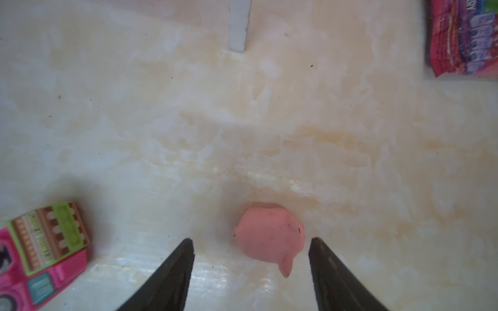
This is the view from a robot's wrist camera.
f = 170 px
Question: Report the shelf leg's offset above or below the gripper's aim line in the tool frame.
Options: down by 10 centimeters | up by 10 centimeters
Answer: up by 10 centimeters

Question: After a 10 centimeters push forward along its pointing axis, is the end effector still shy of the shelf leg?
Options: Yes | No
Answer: No

